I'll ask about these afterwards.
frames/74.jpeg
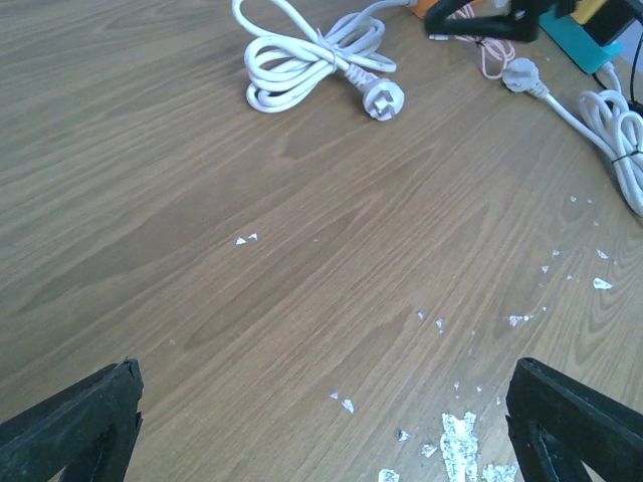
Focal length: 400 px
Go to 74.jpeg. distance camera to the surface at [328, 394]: 238 mm
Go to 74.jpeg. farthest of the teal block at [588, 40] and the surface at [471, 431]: the teal block at [588, 40]
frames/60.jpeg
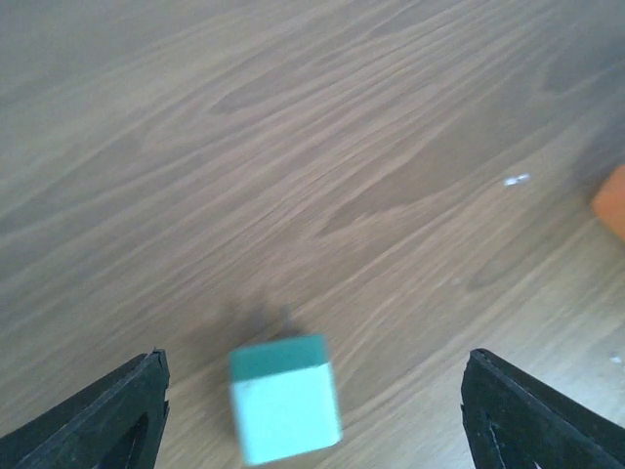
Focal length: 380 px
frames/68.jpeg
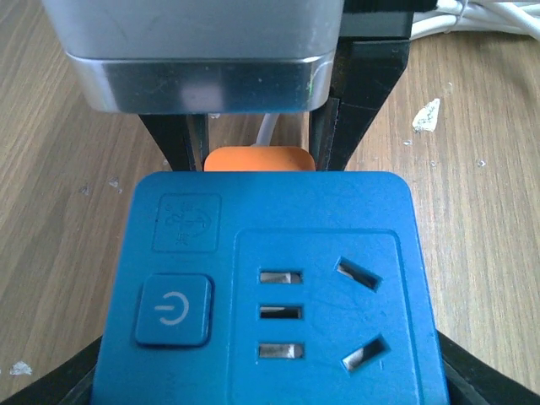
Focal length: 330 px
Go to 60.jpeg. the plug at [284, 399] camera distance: 154 mm
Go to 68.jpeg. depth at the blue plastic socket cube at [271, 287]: 62 mm
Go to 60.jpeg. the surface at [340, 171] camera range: 217 mm
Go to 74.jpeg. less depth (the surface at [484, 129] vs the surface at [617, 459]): the surface at [617, 459]
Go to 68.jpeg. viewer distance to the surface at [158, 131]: 116 mm
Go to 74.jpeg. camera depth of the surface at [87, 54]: 287 mm
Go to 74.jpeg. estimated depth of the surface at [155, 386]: 211 mm
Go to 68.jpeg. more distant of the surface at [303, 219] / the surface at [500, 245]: the surface at [500, 245]
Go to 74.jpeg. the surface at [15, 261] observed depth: 215 mm
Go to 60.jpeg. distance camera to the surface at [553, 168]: 242 mm
